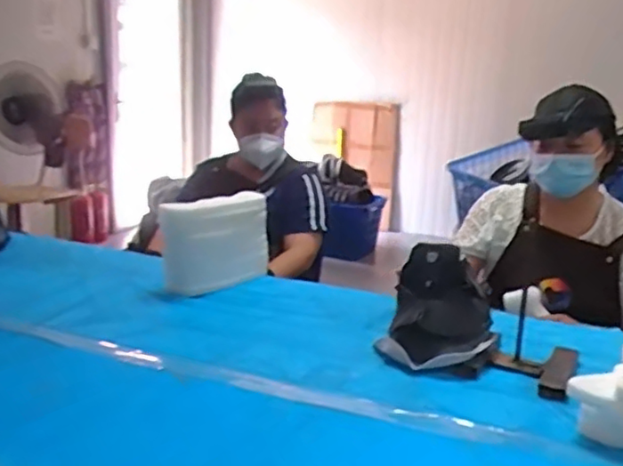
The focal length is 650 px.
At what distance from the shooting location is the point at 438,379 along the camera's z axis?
1.006 m

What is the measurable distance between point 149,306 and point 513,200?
0.889 meters

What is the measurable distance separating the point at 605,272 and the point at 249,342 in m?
0.820

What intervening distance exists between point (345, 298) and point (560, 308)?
48.6 centimetres

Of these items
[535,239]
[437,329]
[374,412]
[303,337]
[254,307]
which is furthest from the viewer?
[535,239]

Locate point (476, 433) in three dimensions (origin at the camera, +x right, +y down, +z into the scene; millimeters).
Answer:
(219, 266, 860)

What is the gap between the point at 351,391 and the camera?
38.07 inches

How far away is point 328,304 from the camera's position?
1.390m

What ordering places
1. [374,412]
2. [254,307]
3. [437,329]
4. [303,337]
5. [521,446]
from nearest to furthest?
[521,446] < [374,412] < [437,329] < [303,337] < [254,307]

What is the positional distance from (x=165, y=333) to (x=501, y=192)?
87.5cm

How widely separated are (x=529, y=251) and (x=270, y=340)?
72.7 centimetres

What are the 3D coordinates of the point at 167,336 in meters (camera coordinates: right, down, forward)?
(-0.269, 0.194, 1.212)

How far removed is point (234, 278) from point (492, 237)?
0.637 m

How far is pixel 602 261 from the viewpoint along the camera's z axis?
4.817 ft

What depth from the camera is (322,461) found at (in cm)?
80.4

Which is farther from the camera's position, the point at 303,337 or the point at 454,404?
the point at 303,337

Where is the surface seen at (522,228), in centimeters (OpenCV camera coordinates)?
(51.1, -1.0, 156.6)

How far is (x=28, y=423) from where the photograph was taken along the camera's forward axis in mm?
842

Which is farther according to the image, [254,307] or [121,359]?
[254,307]

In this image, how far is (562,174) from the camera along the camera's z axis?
57.00 inches

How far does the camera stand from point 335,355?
43.50 inches

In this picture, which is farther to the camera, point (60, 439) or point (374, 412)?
point (374, 412)

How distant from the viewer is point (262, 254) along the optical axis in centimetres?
157.4
